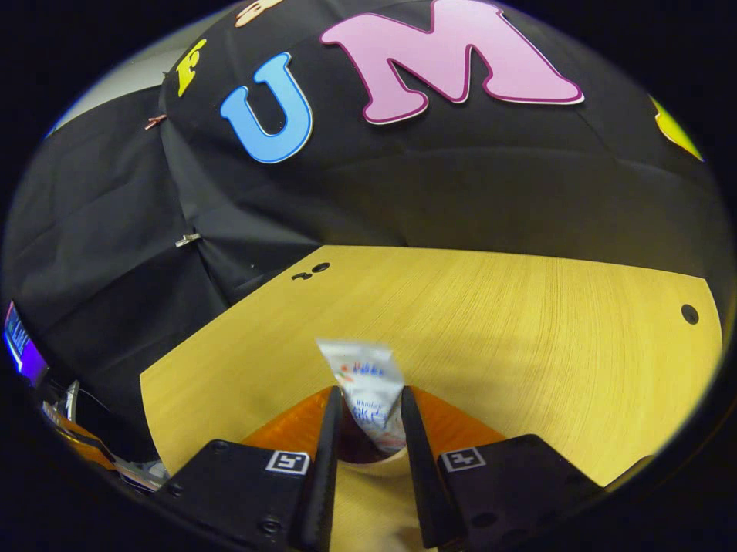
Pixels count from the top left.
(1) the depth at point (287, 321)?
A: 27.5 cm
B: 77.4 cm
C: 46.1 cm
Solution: C
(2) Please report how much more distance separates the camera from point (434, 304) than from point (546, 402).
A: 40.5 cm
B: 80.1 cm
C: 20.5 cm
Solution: C
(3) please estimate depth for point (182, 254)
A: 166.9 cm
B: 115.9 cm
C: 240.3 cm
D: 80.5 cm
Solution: D
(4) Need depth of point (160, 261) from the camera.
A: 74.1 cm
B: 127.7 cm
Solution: A
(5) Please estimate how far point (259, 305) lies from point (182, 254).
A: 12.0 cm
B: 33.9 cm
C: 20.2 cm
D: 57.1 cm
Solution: D
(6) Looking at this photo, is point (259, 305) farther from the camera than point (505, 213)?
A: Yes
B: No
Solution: A
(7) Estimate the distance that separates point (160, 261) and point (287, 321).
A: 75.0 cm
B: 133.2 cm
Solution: A
